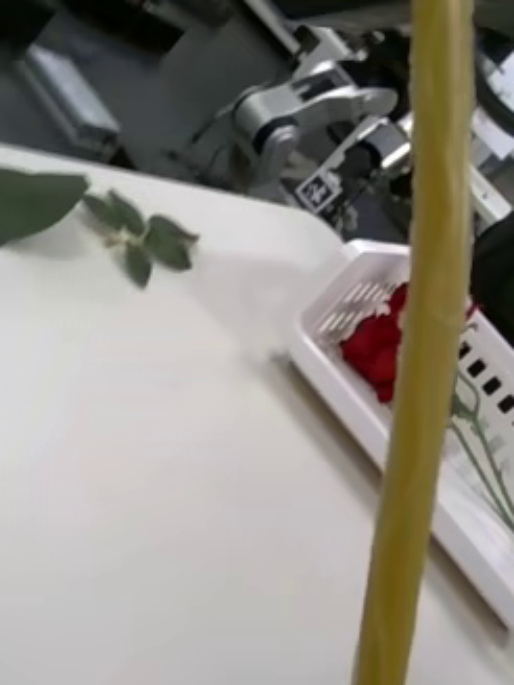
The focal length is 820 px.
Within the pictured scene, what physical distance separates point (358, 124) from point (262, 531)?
2.02m

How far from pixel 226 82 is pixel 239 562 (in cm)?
447.6

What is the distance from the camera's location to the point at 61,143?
2.65 metres

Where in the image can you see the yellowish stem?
(421, 287)

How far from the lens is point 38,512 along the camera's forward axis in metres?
0.41

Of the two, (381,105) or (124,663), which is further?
(381,105)

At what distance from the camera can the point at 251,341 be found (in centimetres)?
70.5

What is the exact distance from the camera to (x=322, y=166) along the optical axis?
2325mm

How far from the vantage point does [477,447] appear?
862mm

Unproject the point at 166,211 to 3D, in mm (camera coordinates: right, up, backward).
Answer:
(-84, 122, -771)

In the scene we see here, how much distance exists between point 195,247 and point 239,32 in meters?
5.19

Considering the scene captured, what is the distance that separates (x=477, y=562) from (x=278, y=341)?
0.26 m

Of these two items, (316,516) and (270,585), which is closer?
(270,585)

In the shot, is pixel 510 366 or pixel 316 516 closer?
pixel 316 516

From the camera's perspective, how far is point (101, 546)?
418 mm

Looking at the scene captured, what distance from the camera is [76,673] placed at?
35.7 centimetres

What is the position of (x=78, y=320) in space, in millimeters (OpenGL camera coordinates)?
(-116, 15, -546)

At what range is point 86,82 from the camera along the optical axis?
294.4 cm
